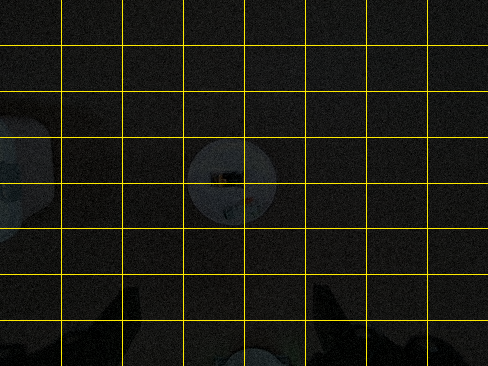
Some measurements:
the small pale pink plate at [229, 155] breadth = 18.7 centimeters.
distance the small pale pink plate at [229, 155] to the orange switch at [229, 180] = 5.5 centimeters.
